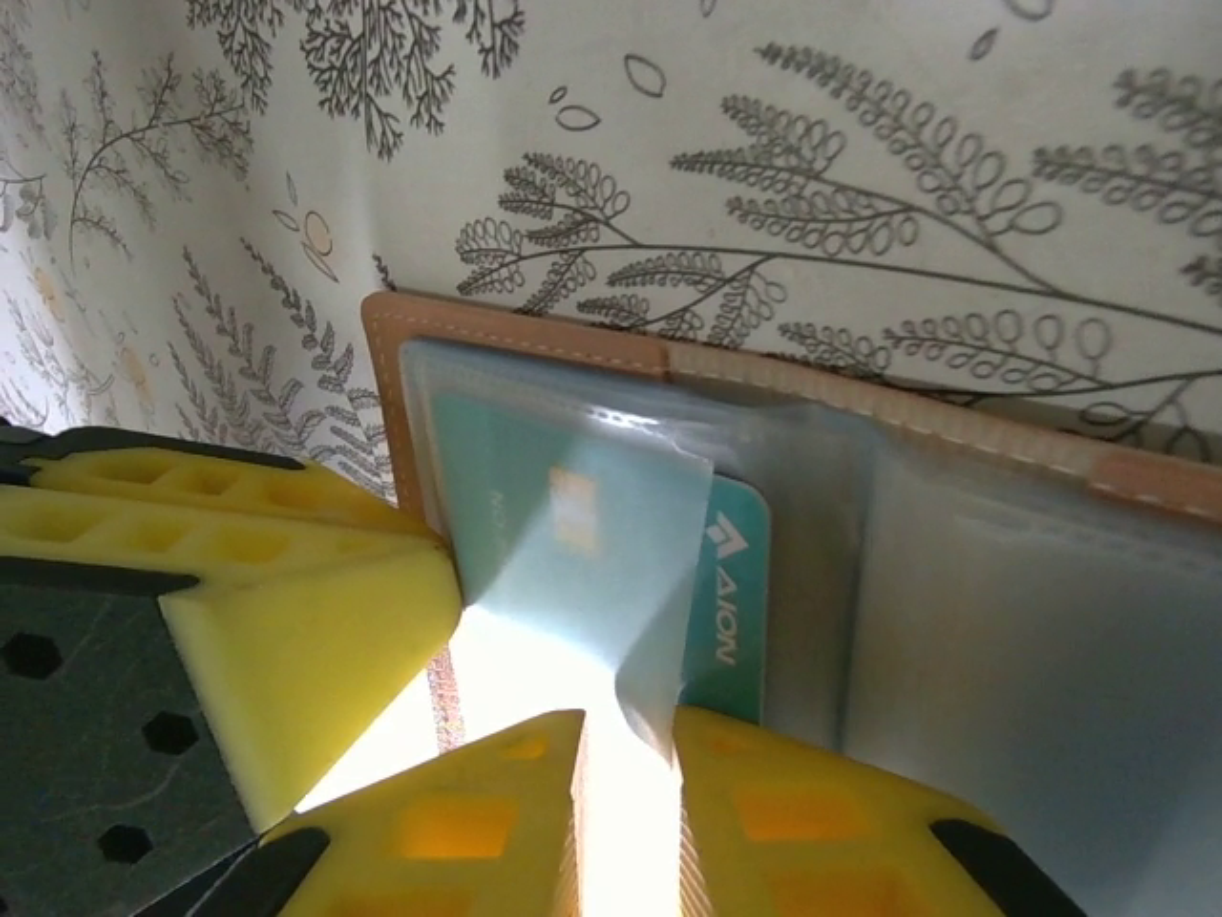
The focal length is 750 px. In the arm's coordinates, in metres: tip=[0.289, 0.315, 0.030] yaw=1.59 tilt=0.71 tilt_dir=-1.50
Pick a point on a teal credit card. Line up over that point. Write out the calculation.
Teal credit card: pixel (736, 574)
Where the gripper would land: (653, 715)
Error right in the image: about 0.011 m
Error up in the image: about 0.028 m
Image right, in the arm's axes = (cos(yaw), sin(yaw)) = (cos(1.59), sin(1.59)) = (-0.019, 1.000)
Image up, in the arm's axes = (-sin(yaw), cos(yaw)) = (-1.000, -0.019)
Move = error right * image right + error up * image up = 0.011 * (-0.019, 1.000) + 0.028 * (-1.000, -0.019) = (-0.028, 0.010) m
New position = tip + move = (0.289, 0.315) + (-0.028, 0.010) = (0.261, 0.325) m
Length of the move = sqrt((-0.028)^2 + 0.010^2) = 0.030 m
Already lined up (within 0.02 m)? 0.030 >= 0.02, so no
